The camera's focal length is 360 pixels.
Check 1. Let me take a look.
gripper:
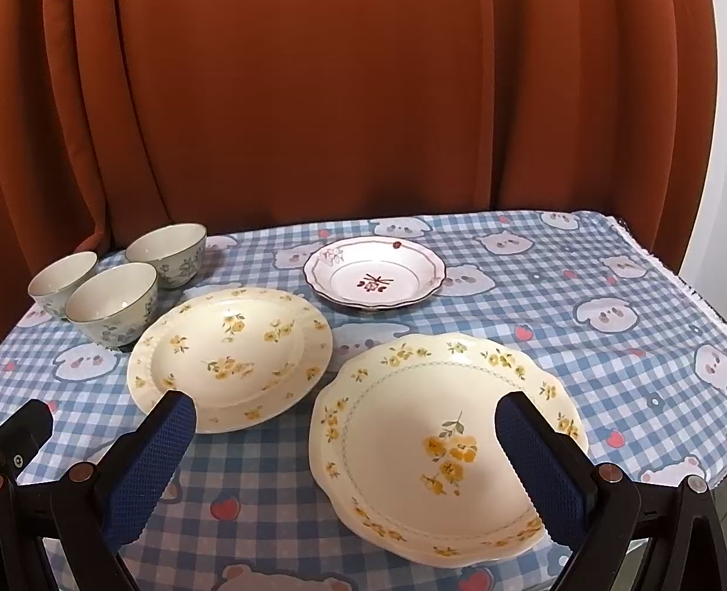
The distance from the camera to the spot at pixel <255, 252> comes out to 22 in.
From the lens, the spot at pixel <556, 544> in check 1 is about 7 in away.
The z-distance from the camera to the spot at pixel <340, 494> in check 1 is 8 in.
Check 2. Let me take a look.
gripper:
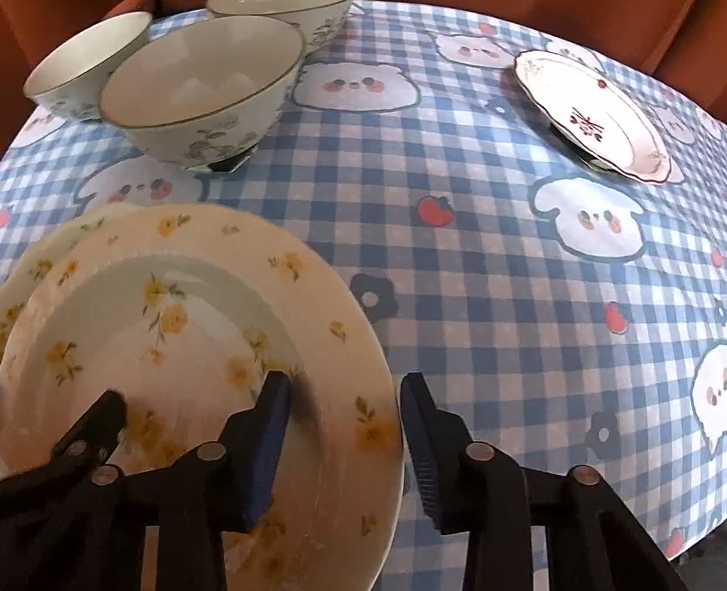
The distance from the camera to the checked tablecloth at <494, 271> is 8 in.
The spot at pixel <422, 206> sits 8 in from the camera.
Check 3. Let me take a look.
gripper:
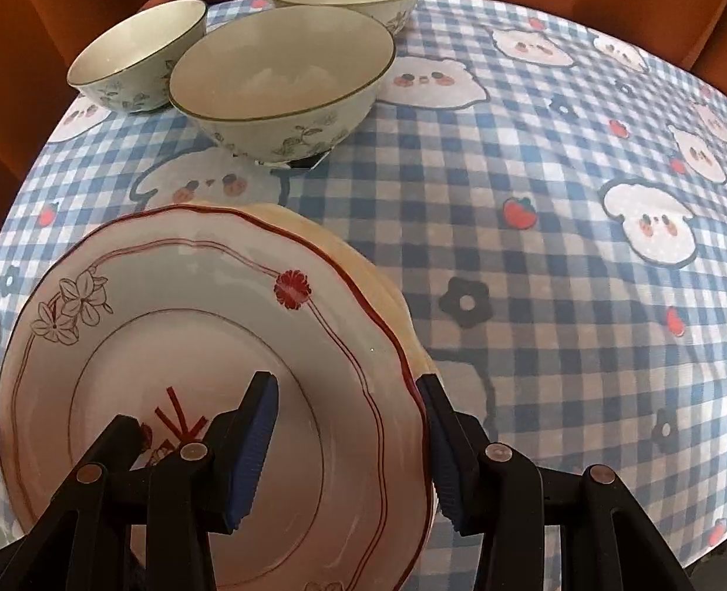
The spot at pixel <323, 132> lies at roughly 6 in from the camera.
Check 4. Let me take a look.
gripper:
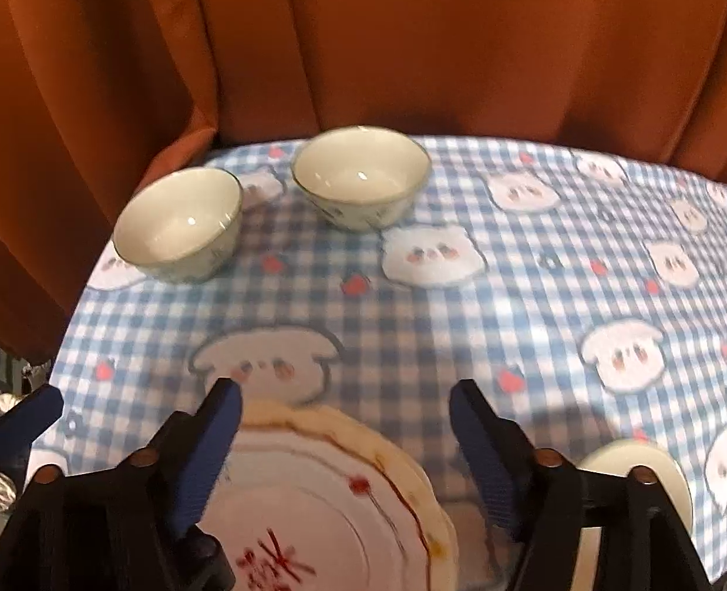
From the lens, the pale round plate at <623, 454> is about 6 in away.
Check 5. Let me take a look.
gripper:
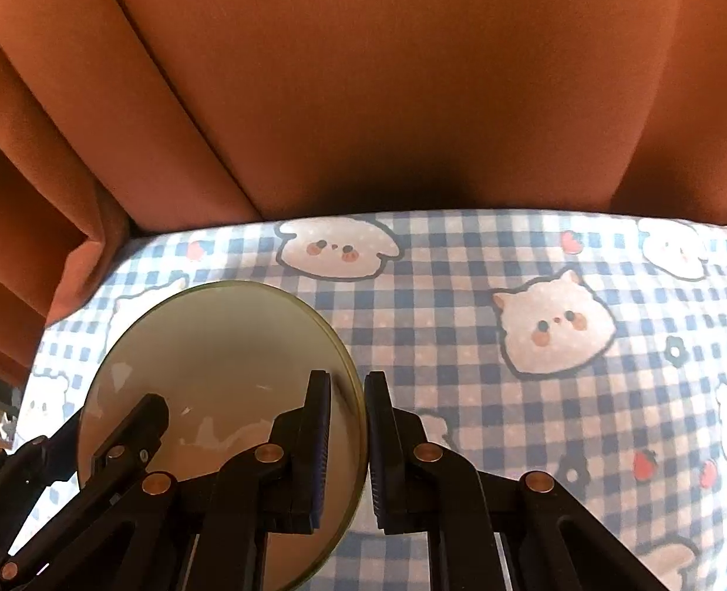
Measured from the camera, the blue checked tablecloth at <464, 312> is 10 in away.
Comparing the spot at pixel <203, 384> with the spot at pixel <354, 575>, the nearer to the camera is the spot at pixel <203, 384>.
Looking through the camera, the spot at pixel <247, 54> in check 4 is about 13 in away.
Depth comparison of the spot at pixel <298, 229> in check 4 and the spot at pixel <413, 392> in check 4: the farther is the spot at pixel <298, 229> in check 4.
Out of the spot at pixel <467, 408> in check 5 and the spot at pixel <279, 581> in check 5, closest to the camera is the spot at pixel <279, 581> in check 5.
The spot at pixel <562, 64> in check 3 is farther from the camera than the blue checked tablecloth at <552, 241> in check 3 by 3 in.
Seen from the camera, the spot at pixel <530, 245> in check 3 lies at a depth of 8 in.
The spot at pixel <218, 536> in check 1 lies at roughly 8 in from the camera.
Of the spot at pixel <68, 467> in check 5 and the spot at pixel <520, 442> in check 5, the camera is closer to the spot at pixel <68, 467> in check 5.
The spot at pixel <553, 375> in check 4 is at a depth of 10 in.
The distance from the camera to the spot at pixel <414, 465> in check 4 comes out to 8 in.
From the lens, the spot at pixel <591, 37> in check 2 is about 14 in away.
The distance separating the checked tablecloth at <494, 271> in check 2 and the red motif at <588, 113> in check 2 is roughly 9 in.
